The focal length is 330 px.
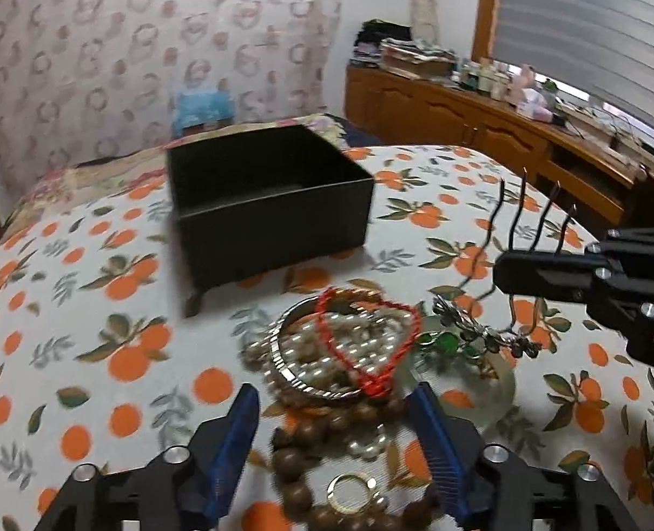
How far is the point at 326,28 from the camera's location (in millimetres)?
1776

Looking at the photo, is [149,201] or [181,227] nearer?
[181,227]

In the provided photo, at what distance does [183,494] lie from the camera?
5.9cm

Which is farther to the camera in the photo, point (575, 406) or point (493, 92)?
point (493, 92)

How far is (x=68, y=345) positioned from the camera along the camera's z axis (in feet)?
0.535

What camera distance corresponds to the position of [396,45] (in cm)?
155.6

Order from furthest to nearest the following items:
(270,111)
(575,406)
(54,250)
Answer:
1. (270,111)
2. (54,250)
3. (575,406)

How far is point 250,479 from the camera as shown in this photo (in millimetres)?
120

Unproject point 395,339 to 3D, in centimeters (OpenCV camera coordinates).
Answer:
(3.4, 3.7, 16.1)

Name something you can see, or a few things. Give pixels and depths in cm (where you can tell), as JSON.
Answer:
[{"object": "silver hair comb", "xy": [516, 217]}, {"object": "small gold ring", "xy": [351, 490]}, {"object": "desk", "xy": [83, 350], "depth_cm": 16.2}, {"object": "black box", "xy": [272, 209], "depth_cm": 19.1}, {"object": "brown wooden beads", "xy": [337, 523], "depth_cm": 10.2}]

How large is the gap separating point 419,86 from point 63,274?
180.7 cm

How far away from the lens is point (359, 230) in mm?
234

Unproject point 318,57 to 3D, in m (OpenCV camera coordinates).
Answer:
(-0.062, -1.381, 1.890)

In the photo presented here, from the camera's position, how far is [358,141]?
1.286m

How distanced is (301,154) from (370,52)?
2.060 m

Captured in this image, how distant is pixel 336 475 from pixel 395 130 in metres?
1.979

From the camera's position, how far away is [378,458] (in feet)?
0.431

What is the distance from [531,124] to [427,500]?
1411 mm
